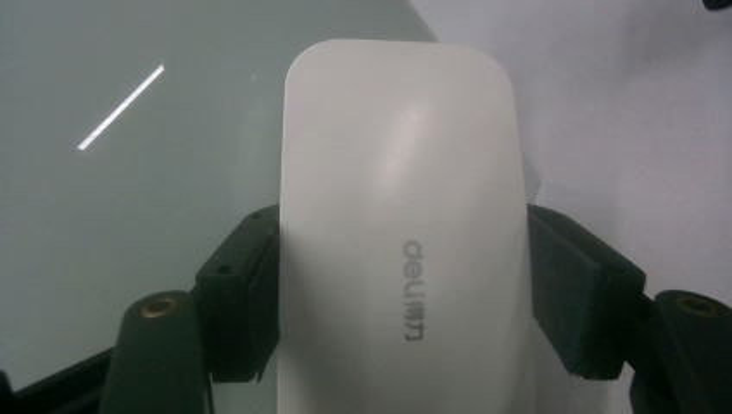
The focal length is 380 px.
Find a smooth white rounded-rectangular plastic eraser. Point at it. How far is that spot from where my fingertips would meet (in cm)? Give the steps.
Where the fingertips would meet: pixel (398, 232), depth ≈ 11.4 cm
Smooth white rounded-rectangular plastic eraser: pixel (404, 283), depth ≈ 7.9 cm
Ahead = object depth - fingertip depth = 7.9 - 11.4 = -3.5 cm
Right of the fingertips ≈ -0.1 cm
Down from the fingertips ≈ 0.9 cm
Distance = √(ahead² + right² + down²) = √((-3.5)² + (-0.1)² + 0.9²) = 3.6 cm
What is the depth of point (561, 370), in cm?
14.1
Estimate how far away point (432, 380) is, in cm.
7.6
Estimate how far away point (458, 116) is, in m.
0.093
